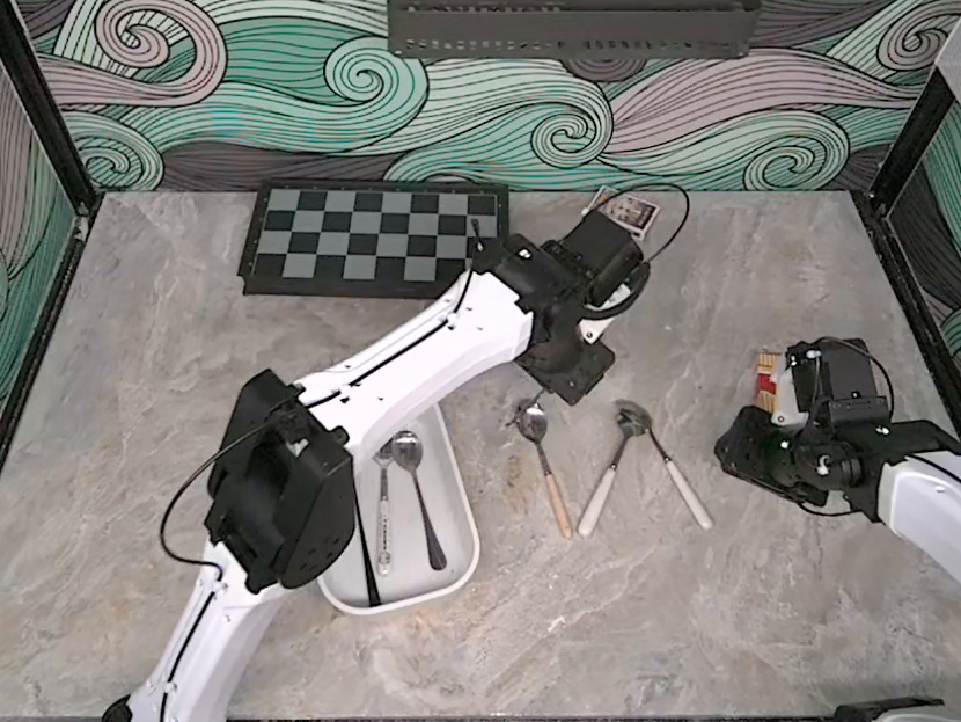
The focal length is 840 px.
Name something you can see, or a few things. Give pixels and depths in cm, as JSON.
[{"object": "wooden handle steel spoon", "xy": [532, 418], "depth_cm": 97.3}]
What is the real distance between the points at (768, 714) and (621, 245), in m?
0.48
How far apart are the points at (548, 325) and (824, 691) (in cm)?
48.7
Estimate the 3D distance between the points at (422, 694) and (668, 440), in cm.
39.3
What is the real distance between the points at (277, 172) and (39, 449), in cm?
49.0
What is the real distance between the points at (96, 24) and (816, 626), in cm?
107.7
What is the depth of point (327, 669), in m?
0.82
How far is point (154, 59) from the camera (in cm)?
110.7
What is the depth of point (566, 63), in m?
1.13
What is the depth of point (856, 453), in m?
0.63
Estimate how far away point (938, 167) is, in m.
1.15
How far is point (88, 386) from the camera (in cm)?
103.3
